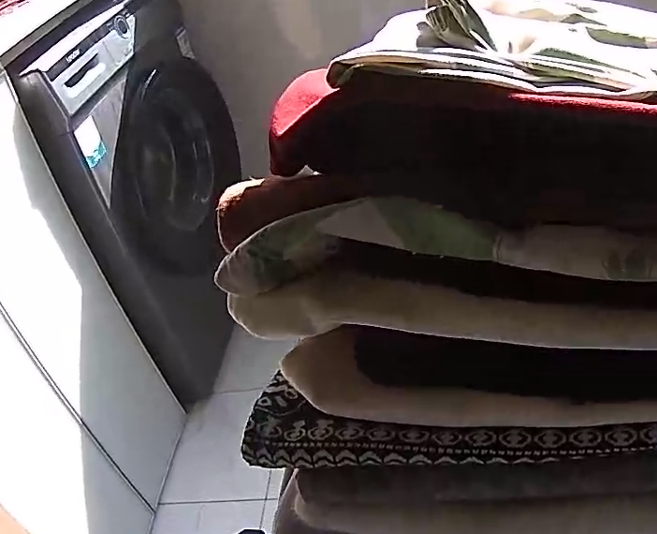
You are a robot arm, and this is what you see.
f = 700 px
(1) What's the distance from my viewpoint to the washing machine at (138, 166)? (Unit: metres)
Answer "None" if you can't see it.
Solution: 1.381
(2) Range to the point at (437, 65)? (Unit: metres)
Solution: 0.426
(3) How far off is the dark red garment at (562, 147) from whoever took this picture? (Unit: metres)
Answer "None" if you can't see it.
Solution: 0.407
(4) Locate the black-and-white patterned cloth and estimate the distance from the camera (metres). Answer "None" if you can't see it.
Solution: (562, 439), 0.425 metres
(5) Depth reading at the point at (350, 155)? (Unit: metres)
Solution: 0.459
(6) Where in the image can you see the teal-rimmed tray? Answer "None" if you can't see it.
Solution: None
